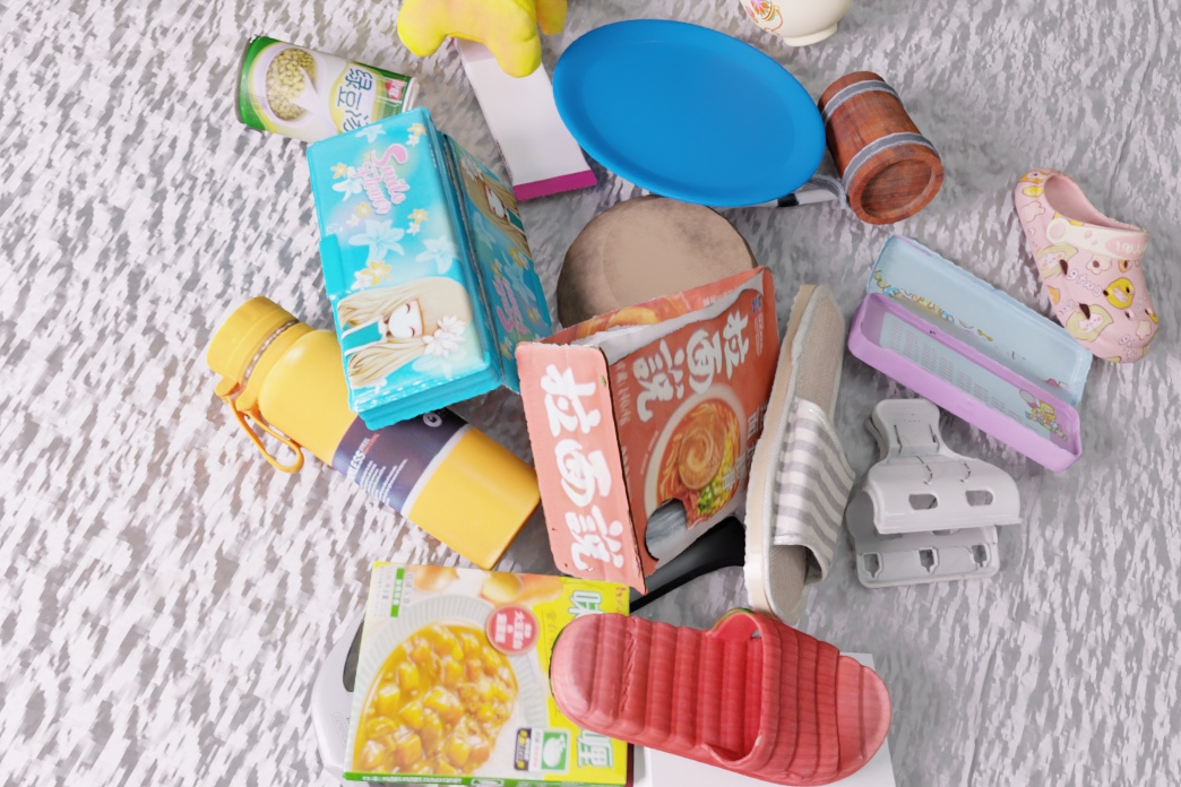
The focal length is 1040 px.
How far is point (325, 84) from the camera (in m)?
0.734
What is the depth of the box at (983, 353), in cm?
86.8
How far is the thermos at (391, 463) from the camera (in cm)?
69.0
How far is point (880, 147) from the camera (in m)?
0.834
